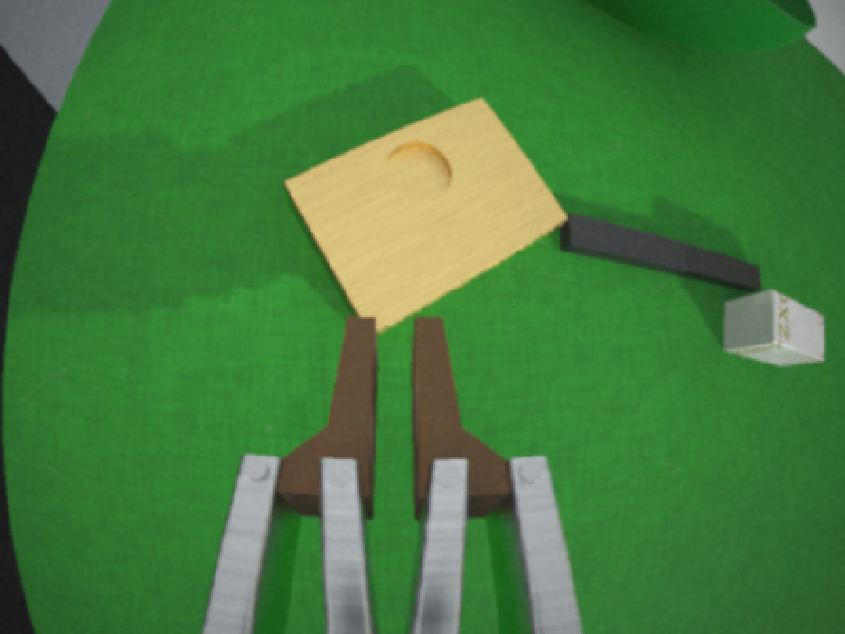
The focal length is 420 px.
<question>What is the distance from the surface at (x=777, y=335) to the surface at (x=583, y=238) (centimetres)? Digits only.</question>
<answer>10</answer>
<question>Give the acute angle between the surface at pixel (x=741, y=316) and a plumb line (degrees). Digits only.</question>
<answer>0</answer>
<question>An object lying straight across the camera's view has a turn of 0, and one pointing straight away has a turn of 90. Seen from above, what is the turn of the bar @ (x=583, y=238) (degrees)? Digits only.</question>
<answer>6</answer>
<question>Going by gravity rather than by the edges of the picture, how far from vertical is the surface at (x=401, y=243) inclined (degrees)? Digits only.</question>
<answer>90</answer>
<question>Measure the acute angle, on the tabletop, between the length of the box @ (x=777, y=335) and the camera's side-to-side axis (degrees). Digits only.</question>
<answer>11</answer>
